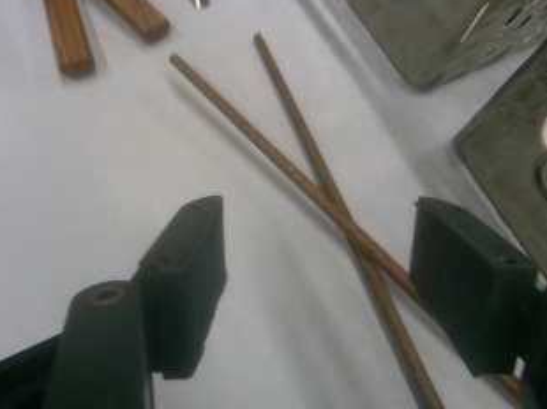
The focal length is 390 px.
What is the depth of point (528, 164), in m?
0.152
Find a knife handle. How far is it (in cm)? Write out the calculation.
Position in the image: (74, 60)
Opposite edges: (51, 33), (82, 26)
Span in the image = sqrt((82 - 51)^2 + (33 - 26)^2) = 32 px
Physical span ≈ 1.5 cm
Depth = focal length * physical span / span in the image = 390 * 1.5 / 32 = 18.3 cm
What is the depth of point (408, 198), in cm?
18.0
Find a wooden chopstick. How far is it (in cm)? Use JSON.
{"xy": [404, 341], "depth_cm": 15.4}
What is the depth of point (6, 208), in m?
0.163
